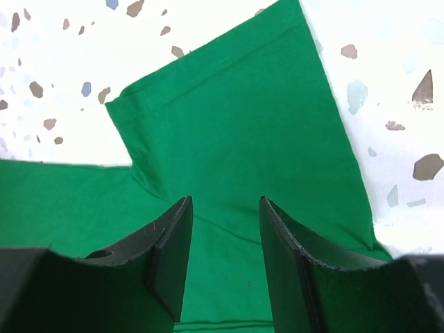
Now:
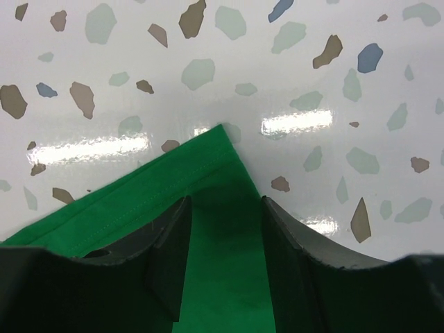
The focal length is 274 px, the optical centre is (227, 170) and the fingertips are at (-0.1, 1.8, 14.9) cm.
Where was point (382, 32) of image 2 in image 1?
out of view
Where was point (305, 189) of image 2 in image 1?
[372, 57]
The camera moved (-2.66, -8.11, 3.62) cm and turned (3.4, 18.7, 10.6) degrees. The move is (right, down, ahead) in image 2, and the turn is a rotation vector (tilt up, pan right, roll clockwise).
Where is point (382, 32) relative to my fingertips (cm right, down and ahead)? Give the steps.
Same point in image 1: out of view, so can't triangulate
Estimated depth ≈ 14.1 cm
Right of the camera ≈ 8.1 cm
Down from the camera ≈ -7.2 cm
From the fingertips = (right, down, depth) − fingertips = (8.1, -7.2, 14.1) − (-0.1, 1.8, 14.9) = (8.2, -9.0, -0.8) cm
Between the fingers? no
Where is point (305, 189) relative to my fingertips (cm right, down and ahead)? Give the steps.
Same point in image 1: (372, 57)
Lens distortion: small
Without the rotation = (372, 57) rotated by (-3.4, -18.7, -10.6) degrees = (251, 71)
Parallax in y = 71 − 189 = -118 px
Pixels from centre = 71 − 170 = -99 px
Depth = (focal length × move down − pixels from centre × move ahead) ÷ parallax = (274 × (-8.11) − (-99) × 3.62) ÷ (-118) = (-2222.14 − (-358.38)) ÷ (-118) = -1863.76 ÷ (-118) = 15.8 cm
Right of the camera = (x − centre x) × depth ÷ focal length = (305 − 227) × 15.8 ÷ 274 = 4.5 cm
Down from the camera = (y − centre y) × depth ÷ focal length = (189 − 170) × 15.8 ÷ 274 = 1.1 cm
From the fingertips = (right, down, depth) − fingertips = (4.5, 1.1, 15.8) − (-0.1, 1.8, 14.9) = (4.6, -0.7, 0.9) cm
Between the fingers? maybe
